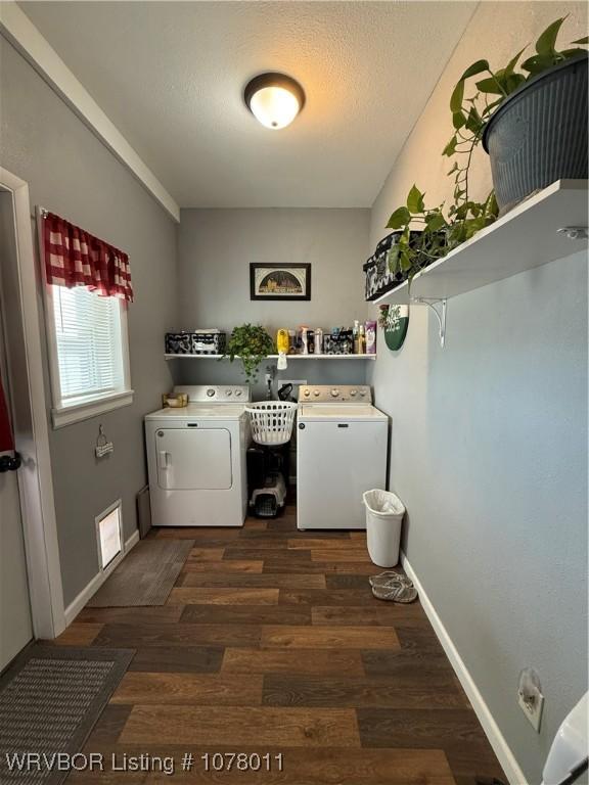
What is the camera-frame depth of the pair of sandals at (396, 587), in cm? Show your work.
Edge pixels: (369, 587), (415, 587)
Actual size parallel to the image plane: about 26.0 cm
Apparent size = 415 - 369 = 46 px
Focal length: about 320 px
Depth = focal length * actual size / apparent size = 320 * 26.0 / 46 = 180.9 cm
